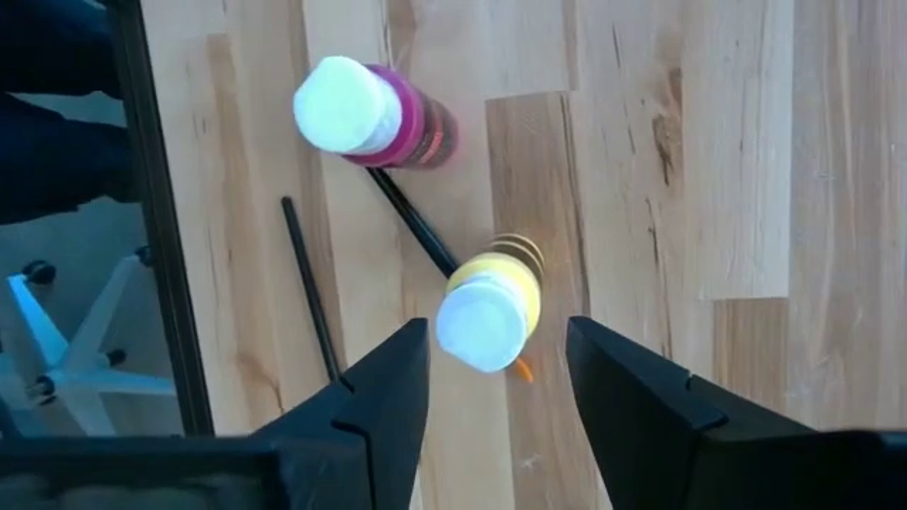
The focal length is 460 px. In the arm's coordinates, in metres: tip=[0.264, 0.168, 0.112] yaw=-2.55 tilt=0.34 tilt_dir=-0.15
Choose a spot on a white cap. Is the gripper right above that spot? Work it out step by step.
White cap: pixel (482, 308)
Going straight down, the gripper lands at: (521, 307)
Offset right in the picture ≈ -0.011 m
Offset up in the picture ≈ 0.000 m
Picture right, in the arm's axes = (cos(yaw), sin(yaw)) = (cos(-2.55), sin(-2.55)) = (-0.830, -0.558)
Picture up, in the arm's axes = (-sin(yaw), cos(yaw)) = (0.558, -0.830)
Move = offset right × picture right + offset up × picture up = -0.011 × (-0.830, -0.558) + 0.000 × (0.558, -0.830) = (0.009, 0.006) m
Goal = tip + move = (0.264, 0.168) + (0.009, 0.006) = (0.273, 0.174) m
Length of the move = √(0.009² + 0.006²) = 0.011 m
Lined up (within 0.02 m)? 0.011 < 0.02, so yes
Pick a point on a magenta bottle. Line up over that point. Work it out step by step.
Magenta bottle: pixel (372, 116)
Going straight down, the gripper lands at: (521, 307)
Offset right in the picture ≈ -0.043 m
Offset up in the picture ≈ 0.054 m
Picture right, in the arm's axes = (cos(yaw), sin(yaw)) = (cos(-2.55), sin(-2.55)) = (-0.830, -0.558)
Picture up, in the arm's axes = (-sin(yaw), cos(yaw)) = (0.558, -0.830)
Move = offset right × picture right + offset up × picture up = -0.043 × (-0.830, -0.558) + 0.054 × (0.558, -0.830) = (0.066, -0.021) m
Goal = tip + move = (0.264, 0.168) + (0.066, -0.021) = (0.330, 0.147) m
Length of the move = √(0.066² + (-0.021)²) = 0.069 m
Lined up already (within 0.02 m)? 0.069 ≥ 0.02, so no
